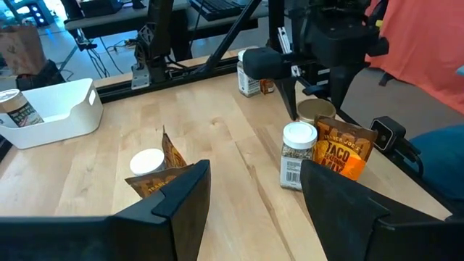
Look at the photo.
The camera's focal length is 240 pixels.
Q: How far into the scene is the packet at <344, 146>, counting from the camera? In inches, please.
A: About 12.1 in.
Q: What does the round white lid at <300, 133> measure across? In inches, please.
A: About 1.7 in.
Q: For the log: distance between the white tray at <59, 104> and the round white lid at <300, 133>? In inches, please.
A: About 23.9 in.
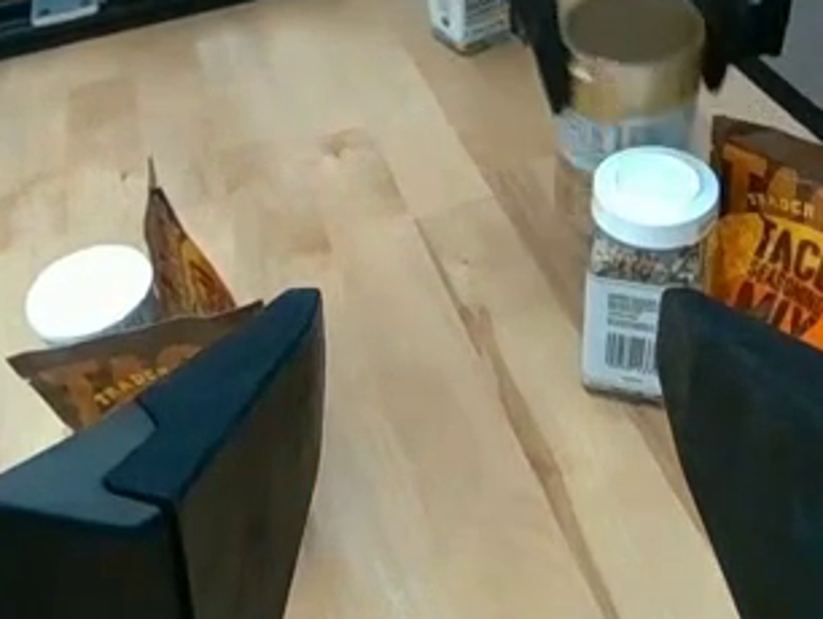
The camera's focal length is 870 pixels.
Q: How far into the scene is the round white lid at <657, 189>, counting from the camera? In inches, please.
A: About 12.2 in.
